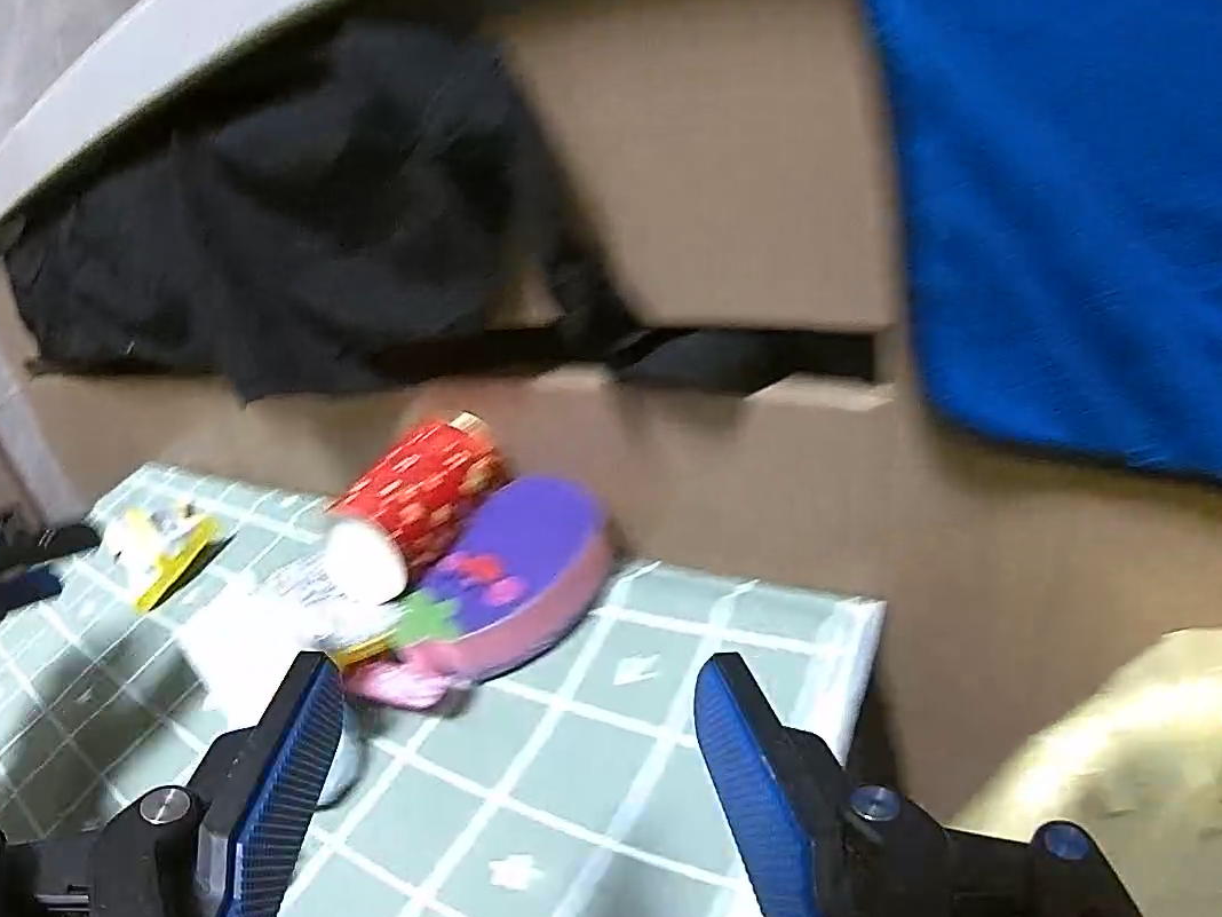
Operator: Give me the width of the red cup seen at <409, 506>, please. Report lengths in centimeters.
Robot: I'd put it at 5.2 cm.
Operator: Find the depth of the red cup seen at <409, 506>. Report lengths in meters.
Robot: Depth: 0.316 m.
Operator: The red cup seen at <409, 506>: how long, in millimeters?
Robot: I make the red cup seen at <409, 506> about 105 mm.
